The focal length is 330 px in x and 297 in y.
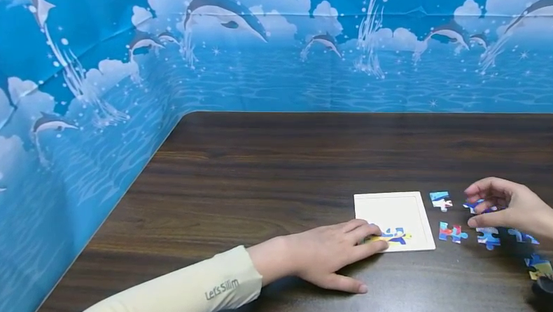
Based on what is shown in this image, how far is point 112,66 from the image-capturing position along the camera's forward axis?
611mm

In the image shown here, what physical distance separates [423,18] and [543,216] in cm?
38.5

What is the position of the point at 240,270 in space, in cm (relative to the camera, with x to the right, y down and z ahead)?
(-3.4, 13.3, 38.4)

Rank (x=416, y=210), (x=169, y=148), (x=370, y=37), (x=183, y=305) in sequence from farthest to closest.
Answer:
(x=169, y=148) > (x=370, y=37) > (x=416, y=210) > (x=183, y=305)

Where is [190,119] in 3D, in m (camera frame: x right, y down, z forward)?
(-0.200, -0.100, 0.841)

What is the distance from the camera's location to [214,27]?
24.89 inches

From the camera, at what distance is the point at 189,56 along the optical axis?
706mm

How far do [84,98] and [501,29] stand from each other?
698 millimetres

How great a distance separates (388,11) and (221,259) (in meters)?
0.486

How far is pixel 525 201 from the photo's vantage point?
1.189ft

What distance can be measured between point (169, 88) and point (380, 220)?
529 mm

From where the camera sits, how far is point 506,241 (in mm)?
439

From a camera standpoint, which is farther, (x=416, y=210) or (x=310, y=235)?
(x=416, y=210)

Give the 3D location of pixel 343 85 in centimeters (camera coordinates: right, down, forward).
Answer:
(13.7, -16.1, 66.0)

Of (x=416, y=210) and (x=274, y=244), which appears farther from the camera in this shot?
(x=416, y=210)

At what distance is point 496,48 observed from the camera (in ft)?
1.695

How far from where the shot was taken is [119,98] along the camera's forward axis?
0.640m

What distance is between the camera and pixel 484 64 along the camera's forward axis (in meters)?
0.544

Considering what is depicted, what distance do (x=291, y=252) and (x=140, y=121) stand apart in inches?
17.19

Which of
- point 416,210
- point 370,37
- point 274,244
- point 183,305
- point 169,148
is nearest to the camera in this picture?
point 183,305

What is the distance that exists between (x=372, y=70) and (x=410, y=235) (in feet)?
1.137

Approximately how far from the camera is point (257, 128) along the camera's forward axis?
75.0cm
